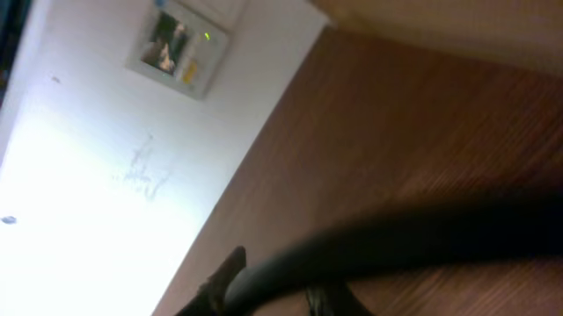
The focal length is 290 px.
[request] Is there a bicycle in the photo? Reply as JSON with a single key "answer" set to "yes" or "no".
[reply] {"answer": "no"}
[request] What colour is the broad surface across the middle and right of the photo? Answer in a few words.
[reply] Reddish brown
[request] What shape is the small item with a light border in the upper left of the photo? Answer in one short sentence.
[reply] It is rectangular.
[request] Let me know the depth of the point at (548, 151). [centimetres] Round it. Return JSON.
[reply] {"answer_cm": 21}
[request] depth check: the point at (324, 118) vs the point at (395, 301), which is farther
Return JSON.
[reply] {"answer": "point at (324, 118)"}
